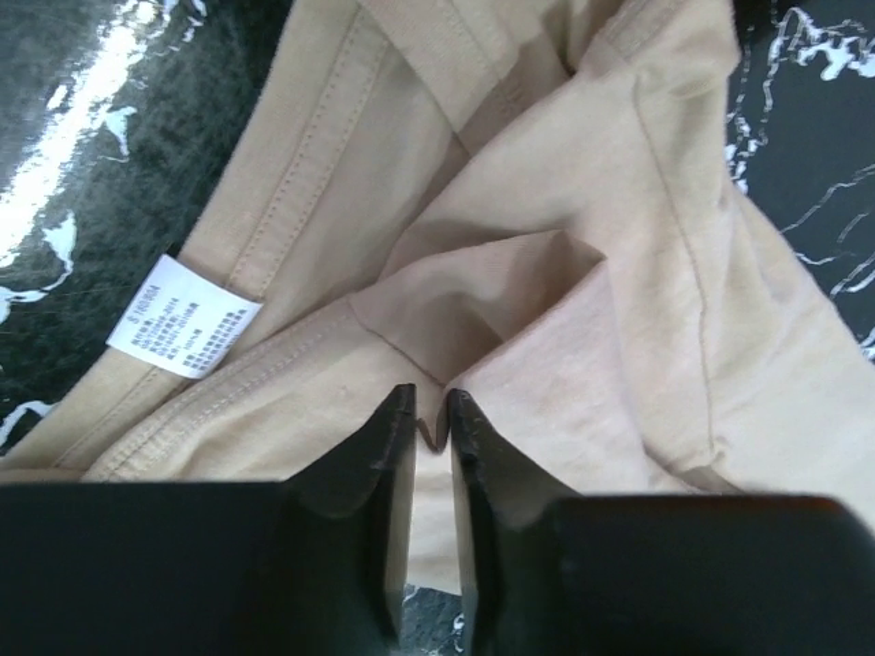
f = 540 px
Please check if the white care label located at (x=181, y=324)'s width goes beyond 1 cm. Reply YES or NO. YES
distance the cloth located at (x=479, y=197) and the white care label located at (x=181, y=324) 9.1 cm
